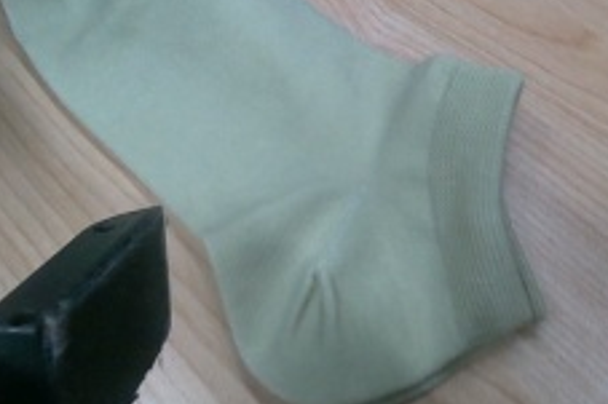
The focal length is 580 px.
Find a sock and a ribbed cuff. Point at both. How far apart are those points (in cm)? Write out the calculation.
Sock: at (314, 148), depth ≈ 16.9 cm
Ribbed cuff: at (496, 298), depth ≈ 14.6 cm
Difference in the image plane ≈ 6.2 cm
Depth difference = 16.9 - 14.6 = 2.3 cm
Straight-line distance = sqrt(difference in the image plane^2 + depth difference^2) = sqrt(6.2^2 + 2.3^2) = 6.6 cm
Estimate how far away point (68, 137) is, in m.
0.18
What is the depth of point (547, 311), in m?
0.15
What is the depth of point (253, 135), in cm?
17.2
